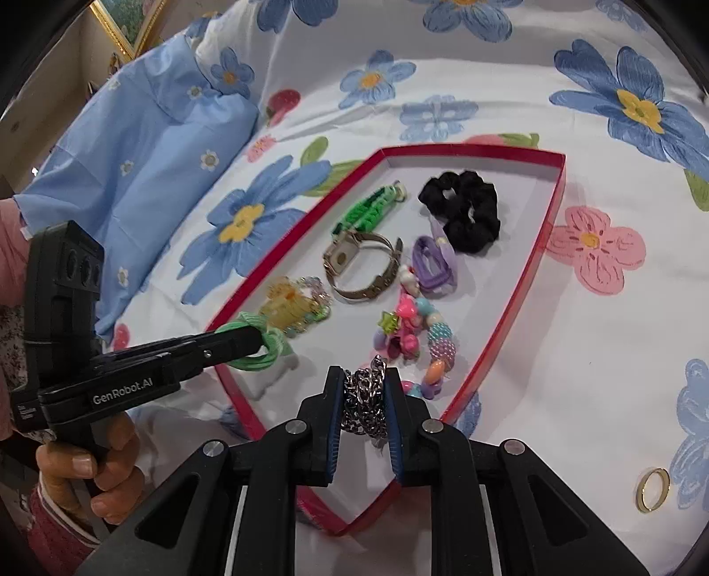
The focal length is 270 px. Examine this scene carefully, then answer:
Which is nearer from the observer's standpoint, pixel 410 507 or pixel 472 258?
pixel 410 507

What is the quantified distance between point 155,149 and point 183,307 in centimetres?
55.1

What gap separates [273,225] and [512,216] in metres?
0.258

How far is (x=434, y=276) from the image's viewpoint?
16.1 centimetres

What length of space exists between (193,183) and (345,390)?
583mm

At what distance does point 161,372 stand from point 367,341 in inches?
4.80

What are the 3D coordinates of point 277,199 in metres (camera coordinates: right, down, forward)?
(-0.114, -0.144, 0.344)

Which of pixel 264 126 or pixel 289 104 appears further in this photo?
pixel 264 126

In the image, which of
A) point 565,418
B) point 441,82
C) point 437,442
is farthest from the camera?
point 441,82

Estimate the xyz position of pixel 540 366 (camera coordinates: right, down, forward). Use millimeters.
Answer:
(92, 32, 115)

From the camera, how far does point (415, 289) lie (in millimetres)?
165

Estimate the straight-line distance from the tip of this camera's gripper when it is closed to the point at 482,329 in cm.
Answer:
7.2

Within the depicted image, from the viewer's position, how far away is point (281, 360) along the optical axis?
19.6 centimetres

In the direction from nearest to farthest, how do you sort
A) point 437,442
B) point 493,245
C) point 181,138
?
point 437,442 < point 493,245 < point 181,138

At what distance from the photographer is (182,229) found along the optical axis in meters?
0.468

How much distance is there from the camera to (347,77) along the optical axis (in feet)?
1.214

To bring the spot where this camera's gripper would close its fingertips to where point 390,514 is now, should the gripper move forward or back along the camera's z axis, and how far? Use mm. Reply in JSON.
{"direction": "back", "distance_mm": 28}

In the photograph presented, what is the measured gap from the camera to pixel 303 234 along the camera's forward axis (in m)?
0.264

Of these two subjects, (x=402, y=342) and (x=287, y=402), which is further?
(x=287, y=402)

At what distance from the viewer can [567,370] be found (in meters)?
0.106

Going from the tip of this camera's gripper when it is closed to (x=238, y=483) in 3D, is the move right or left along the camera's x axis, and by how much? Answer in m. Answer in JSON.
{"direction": "left", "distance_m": 0.038}

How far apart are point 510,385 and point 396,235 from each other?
149mm

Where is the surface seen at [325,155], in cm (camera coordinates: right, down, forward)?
(-5.0, -21.6, 35.3)

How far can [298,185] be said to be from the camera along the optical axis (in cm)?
33.6

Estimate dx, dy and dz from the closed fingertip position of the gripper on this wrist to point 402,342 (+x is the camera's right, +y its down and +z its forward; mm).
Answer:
(21, -16, 13)

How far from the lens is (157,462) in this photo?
0.137m

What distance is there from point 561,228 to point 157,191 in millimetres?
677
